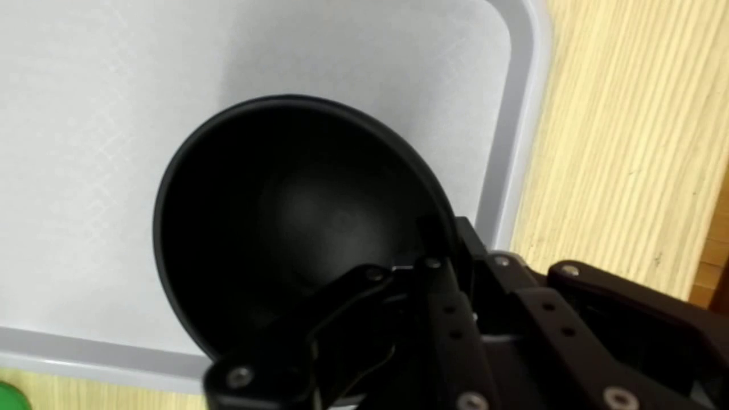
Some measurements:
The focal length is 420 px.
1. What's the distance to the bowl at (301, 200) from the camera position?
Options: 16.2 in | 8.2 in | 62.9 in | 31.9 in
8.2 in
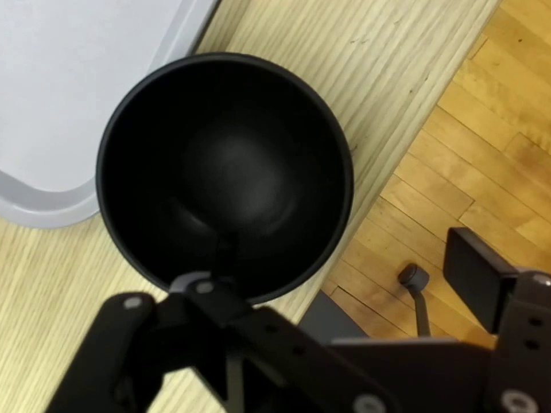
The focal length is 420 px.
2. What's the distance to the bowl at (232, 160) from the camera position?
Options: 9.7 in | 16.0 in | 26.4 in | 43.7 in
9.7 in
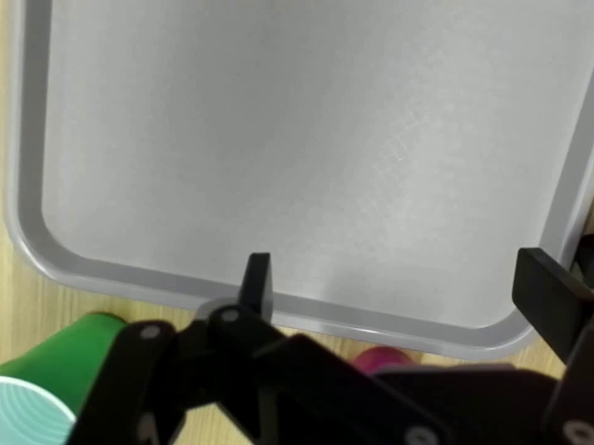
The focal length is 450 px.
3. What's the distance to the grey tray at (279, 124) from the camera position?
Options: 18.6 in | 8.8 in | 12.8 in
12.8 in
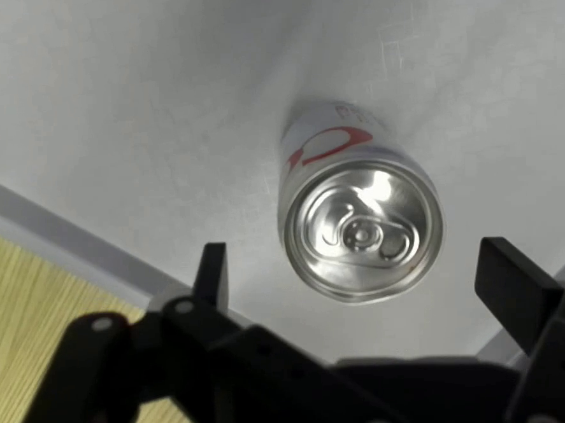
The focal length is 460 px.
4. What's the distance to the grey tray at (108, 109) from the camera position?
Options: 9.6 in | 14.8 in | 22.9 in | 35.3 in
9.6 in
